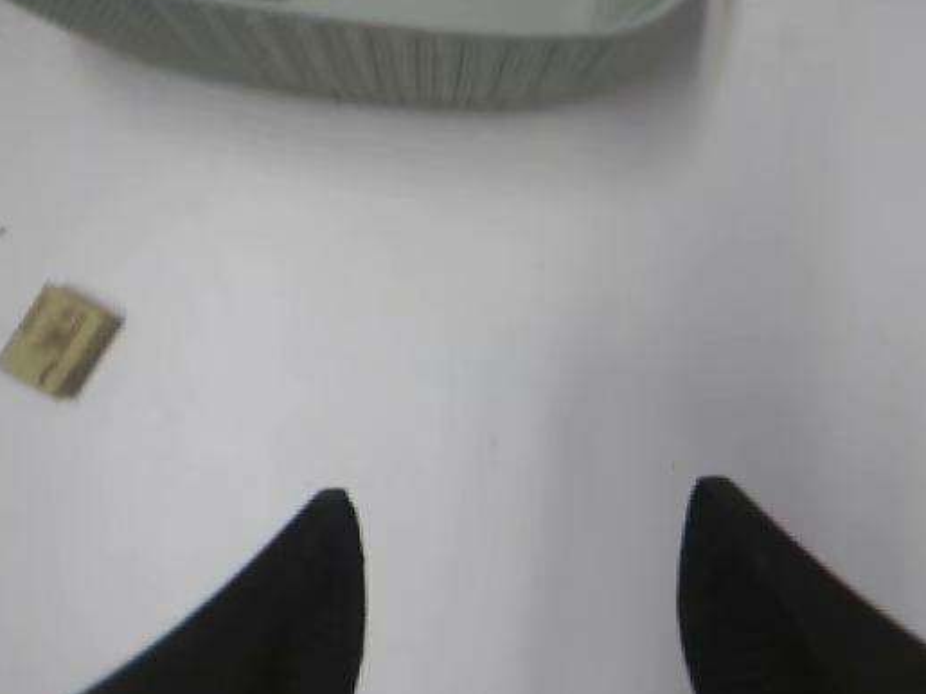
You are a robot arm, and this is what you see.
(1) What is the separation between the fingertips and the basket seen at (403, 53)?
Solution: About 14.5 cm
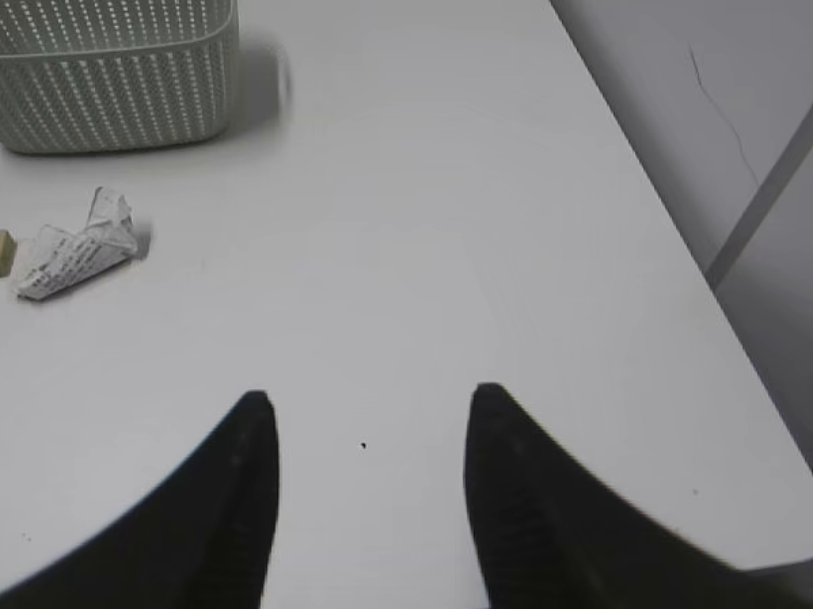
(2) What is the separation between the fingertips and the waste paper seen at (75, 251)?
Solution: About 35.0 cm
